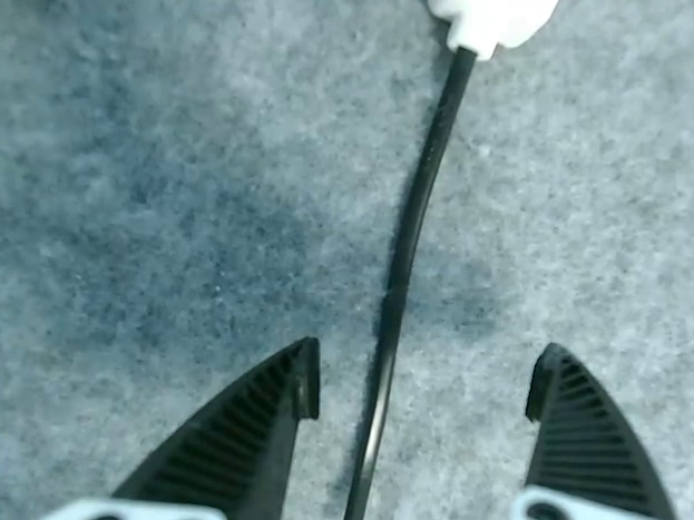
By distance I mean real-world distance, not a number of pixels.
How far do you reckon the spot at (x=108, y=100) is from the spot at (x=191, y=209)?
3.3 cm

Checking: how far is the spot at (x=663, y=204) from my camera right now?
13.5 cm

Determine whether the spot at (x=108, y=100) is located at a distance greater than 5.8 cm from the camera.
yes

